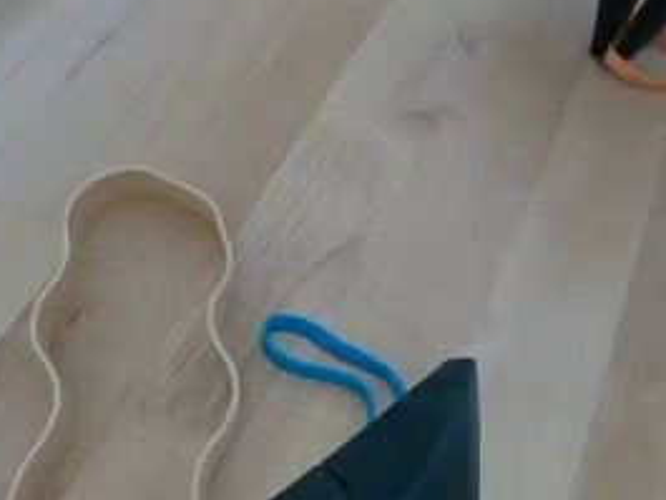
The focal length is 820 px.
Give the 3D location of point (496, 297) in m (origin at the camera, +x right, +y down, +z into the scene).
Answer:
(0.059, 0.017, 0.290)

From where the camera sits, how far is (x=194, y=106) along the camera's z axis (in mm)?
345

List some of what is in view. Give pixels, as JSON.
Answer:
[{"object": "blue band", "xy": [327, 363]}, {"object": "tan band", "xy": [134, 370]}]

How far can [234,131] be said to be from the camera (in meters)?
0.34

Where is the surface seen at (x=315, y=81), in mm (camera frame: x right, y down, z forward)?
(-6, -71, 352)

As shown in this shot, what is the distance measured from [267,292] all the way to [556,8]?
199mm

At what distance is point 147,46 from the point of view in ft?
1.20

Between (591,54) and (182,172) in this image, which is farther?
(591,54)

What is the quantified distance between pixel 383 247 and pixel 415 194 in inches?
1.09

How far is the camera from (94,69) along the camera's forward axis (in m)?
0.36

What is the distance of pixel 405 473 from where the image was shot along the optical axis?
0.238 ft

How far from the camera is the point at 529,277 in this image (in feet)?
0.96

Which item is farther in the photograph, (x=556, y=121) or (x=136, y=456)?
(x=556, y=121)

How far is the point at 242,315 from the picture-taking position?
29.2 centimetres

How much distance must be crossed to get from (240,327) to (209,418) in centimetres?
3.3

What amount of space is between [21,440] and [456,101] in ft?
0.66

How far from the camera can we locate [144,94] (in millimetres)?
350

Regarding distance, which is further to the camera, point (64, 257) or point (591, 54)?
point (591, 54)
